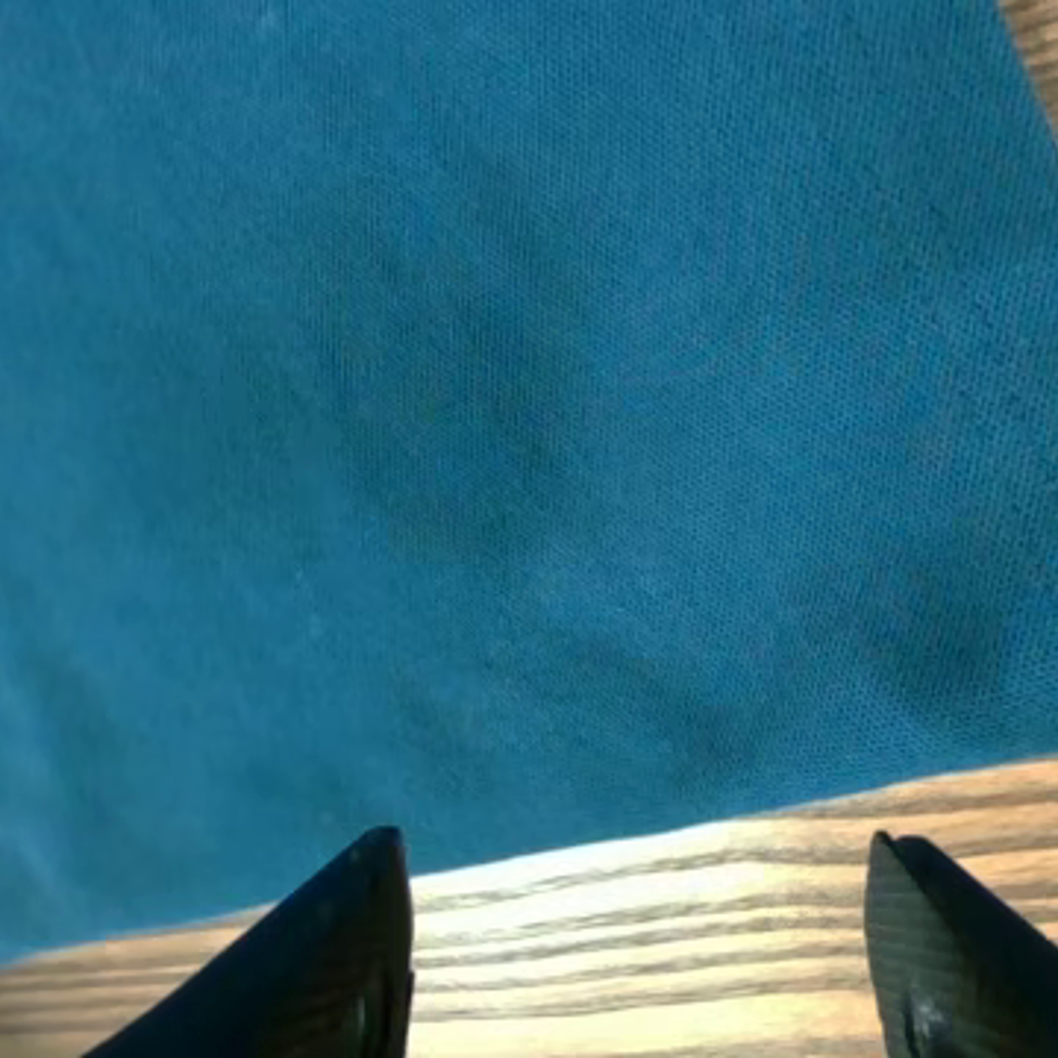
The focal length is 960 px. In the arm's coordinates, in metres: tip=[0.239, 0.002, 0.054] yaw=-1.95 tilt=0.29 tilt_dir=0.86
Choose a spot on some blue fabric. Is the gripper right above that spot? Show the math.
Blue fabric: pixel (451, 421)
Spot straight below the gripper: (771, 620)
Gap right in the image ~ -0.056 m
Gap up in the image ~ 0.028 m
Image right, in the arm's axes = (cos(yaw), sin(yaw)) = (cos(-1.95), sin(-1.95)) = (-0.370, -0.929)
Image up, in the arm's axes = (-sin(yaw), cos(yaw)) = (0.929, -0.370)
Move = gap right * image right + gap up * image up = -0.056 * (-0.370, -0.929) + 0.028 * (0.929, -0.370) = (0.047, 0.042) m
Goal = tip + move = (0.239, 0.002) + (0.047, 0.042) = (0.286, 0.044) m
Distance to move = sqrt(0.047**2 + 0.042**2) = 0.063 m
Lined up (within 0.02 m)? 0.063 >= 0.02, so no
